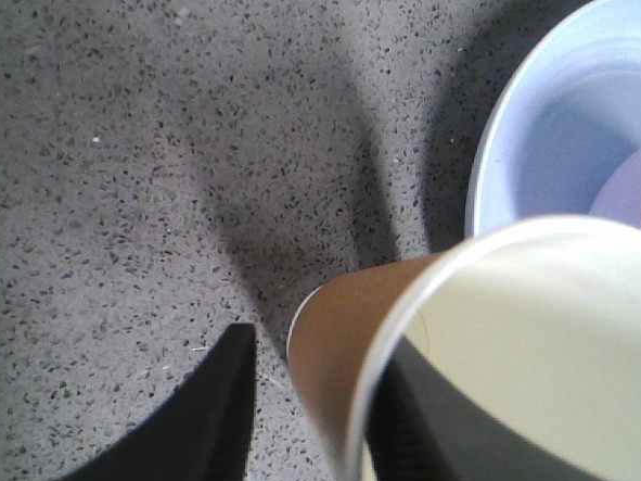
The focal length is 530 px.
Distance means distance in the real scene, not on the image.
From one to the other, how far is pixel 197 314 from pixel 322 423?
104mm

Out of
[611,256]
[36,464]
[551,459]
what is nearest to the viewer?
[551,459]

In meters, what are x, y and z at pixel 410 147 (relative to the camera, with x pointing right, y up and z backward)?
(0.040, 0.041, -0.237)

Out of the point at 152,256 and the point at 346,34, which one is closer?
the point at 152,256

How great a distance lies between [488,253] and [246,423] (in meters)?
0.07

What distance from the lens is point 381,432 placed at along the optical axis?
101 mm

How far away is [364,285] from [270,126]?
3.60 inches

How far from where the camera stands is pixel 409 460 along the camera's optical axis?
0.266 ft

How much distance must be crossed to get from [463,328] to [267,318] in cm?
8.0

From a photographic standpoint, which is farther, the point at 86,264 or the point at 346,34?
the point at 346,34

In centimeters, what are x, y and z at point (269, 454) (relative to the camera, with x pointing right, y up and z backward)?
(-2.1, -8.5, -21.7)

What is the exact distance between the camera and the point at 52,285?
0.19 meters

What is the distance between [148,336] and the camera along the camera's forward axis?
0.663ft

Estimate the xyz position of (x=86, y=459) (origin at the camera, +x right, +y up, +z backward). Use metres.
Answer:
(-0.085, -0.079, -0.195)

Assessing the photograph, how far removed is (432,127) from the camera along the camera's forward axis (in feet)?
0.79

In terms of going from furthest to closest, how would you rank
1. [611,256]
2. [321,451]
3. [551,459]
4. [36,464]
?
[321,451]
[36,464]
[611,256]
[551,459]

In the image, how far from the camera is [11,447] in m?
0.19

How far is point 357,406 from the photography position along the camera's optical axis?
107mm

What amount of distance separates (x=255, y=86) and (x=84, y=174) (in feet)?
0.24

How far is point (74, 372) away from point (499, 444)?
0.546 feet

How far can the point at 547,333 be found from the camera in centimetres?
15.7

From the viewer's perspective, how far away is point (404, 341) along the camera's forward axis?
0.345ft

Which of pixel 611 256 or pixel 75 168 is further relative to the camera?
pixel 75 168
